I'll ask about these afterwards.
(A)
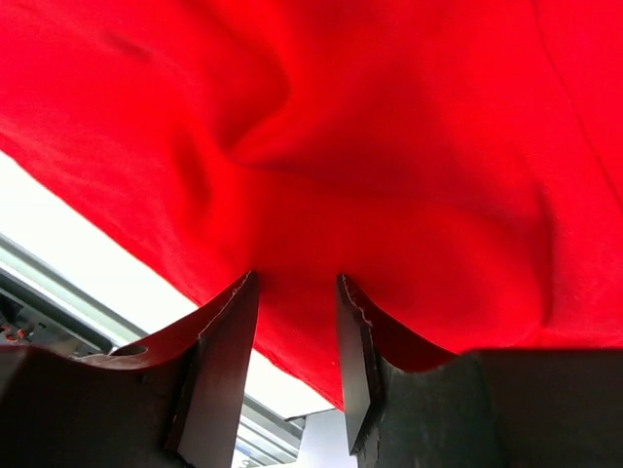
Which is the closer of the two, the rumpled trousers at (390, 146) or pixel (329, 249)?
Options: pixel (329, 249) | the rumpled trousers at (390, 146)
the rumpled trousers at (390, 146)
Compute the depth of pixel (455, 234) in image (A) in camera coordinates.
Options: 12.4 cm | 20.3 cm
12.4 cm
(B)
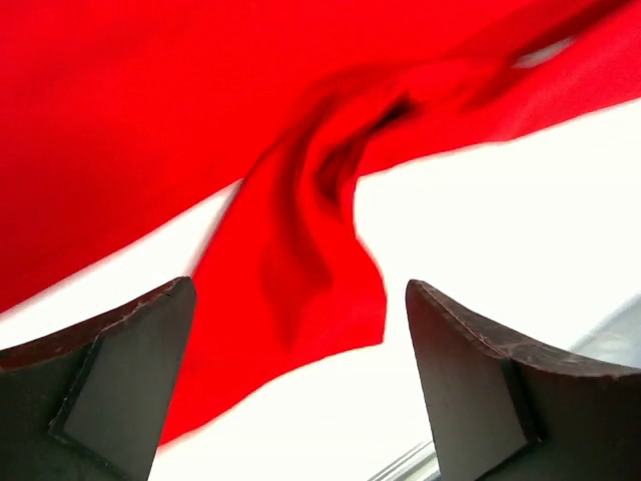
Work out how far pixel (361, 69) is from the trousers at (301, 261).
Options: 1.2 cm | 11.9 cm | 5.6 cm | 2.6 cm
11.9 cm
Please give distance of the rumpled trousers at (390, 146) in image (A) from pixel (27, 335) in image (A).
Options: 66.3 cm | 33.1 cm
33.1 cm
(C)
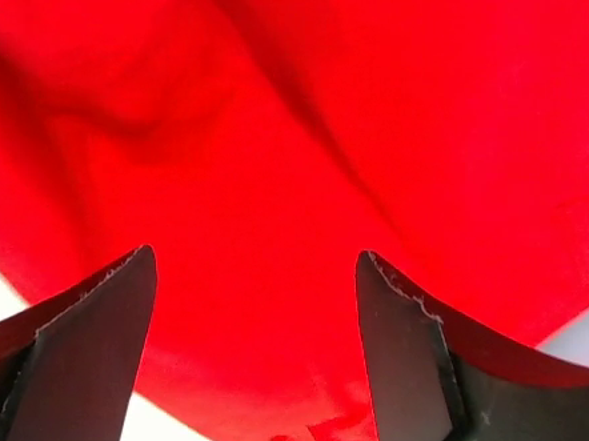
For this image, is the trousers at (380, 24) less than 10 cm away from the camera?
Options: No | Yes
No
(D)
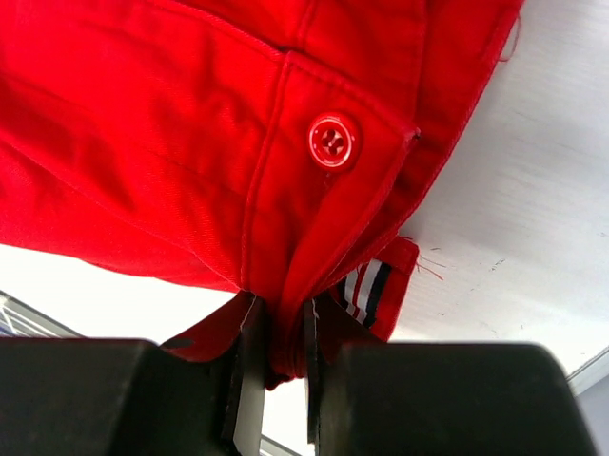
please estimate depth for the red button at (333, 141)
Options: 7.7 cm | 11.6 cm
11.6 cm
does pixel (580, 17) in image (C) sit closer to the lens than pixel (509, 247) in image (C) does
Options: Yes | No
Yes
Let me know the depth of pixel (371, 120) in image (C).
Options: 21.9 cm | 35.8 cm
21.9 cm
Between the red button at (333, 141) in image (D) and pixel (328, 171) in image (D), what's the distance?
0.9 cm
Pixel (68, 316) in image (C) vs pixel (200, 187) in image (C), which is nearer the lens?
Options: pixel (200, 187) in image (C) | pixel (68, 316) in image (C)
pixel (68, 316) in image (C)
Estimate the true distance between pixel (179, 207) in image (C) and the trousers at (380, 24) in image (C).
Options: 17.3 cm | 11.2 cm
11.2 cm
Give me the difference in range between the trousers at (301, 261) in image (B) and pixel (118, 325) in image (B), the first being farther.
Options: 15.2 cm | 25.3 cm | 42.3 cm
15.2 cm
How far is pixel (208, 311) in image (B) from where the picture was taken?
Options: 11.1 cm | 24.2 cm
24.2 cm
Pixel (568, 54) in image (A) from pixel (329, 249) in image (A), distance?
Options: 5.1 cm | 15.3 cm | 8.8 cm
8.8 cm
